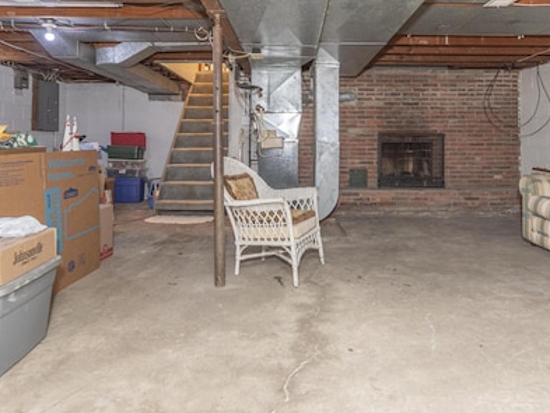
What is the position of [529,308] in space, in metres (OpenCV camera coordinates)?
(1.60, 0.63, 2.52)

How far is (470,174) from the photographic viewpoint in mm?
6213

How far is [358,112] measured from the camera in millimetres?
6187

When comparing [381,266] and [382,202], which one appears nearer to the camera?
[381,266]

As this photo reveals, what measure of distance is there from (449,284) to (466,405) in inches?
58.5

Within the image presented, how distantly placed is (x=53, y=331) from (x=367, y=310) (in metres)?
1.82

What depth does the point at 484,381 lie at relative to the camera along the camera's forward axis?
176 cm

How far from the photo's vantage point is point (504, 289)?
287 cm

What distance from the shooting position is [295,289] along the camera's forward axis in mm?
2931

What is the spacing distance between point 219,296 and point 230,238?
5.66 feet

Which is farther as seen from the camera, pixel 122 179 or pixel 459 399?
pixel 122 179

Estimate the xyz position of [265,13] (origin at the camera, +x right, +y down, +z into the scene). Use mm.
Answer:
(-72, -1439, 2845)

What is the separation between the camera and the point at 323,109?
4.62 m

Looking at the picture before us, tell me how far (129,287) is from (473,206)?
5151 mm

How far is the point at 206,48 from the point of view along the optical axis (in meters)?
4.72

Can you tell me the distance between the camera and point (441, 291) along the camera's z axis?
2.84 metres

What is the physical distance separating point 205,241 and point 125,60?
242 cm

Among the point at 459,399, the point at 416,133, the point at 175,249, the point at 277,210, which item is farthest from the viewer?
the point at 416,133

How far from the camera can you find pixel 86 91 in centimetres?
759

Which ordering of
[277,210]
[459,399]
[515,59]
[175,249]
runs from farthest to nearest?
[515,59] → [175,249] → [277,210] → [459,399]

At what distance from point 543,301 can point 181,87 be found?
6.96 meters

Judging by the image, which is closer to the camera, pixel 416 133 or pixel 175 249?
pixel 175 249

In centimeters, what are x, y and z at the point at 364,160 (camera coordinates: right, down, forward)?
(143, -75, 625)
